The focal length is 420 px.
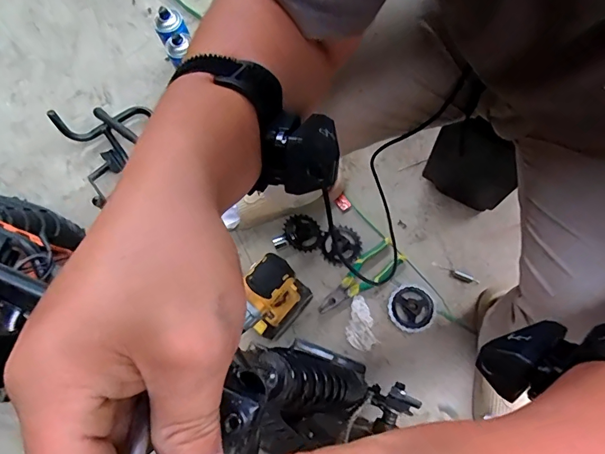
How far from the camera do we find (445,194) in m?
0.89

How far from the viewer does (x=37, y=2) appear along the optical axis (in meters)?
1.04

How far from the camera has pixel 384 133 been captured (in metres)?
0.50

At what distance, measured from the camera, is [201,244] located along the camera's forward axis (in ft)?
0.51

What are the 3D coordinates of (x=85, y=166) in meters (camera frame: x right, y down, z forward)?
(-0.489, -0.137, 0.951)

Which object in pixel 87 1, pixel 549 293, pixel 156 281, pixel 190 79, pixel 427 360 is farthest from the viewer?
pixel 87 1

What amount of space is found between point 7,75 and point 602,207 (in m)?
1.18

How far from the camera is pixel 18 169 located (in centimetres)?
92.6

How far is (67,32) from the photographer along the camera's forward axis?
3.344ft

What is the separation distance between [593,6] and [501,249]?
687 millimetres

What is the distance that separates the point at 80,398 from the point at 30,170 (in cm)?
98.4

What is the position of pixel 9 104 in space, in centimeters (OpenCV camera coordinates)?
(-67.4, -28.2, 97.0)

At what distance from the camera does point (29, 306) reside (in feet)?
0.88

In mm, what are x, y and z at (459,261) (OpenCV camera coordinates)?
(314, 69, 842)

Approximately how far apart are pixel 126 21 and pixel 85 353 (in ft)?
3.64

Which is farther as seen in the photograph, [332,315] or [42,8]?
[42,8]

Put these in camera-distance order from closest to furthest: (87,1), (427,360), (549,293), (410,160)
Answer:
1. (549,293)
2. (427,360)
3. (410,160)
4. (87,1)

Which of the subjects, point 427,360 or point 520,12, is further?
point 427,360

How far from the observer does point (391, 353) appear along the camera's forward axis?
2.602 feet

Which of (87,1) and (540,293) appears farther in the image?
(87,1)

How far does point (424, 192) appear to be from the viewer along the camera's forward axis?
88.7cm

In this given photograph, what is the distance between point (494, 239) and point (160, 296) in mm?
839

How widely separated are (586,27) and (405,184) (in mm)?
680
